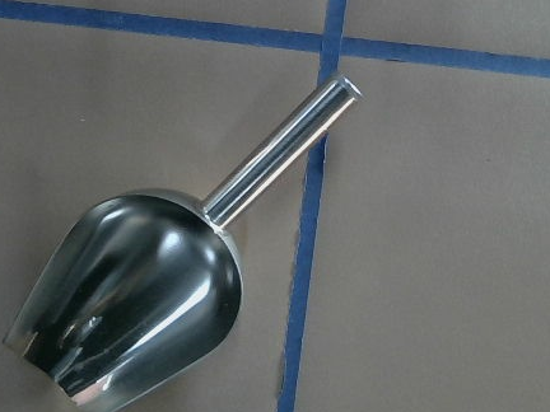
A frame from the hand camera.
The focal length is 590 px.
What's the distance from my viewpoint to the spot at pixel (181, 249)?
about 29.8 centimetres

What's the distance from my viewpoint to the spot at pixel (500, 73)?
about 32.3 centimetres

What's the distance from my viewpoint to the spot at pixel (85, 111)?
about 32.0 centimetres

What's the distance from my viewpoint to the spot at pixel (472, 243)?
about 33.9 centimetres

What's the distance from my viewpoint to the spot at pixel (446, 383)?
about 35.2 centimetres

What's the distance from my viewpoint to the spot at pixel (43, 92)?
about 31.7 centimetres

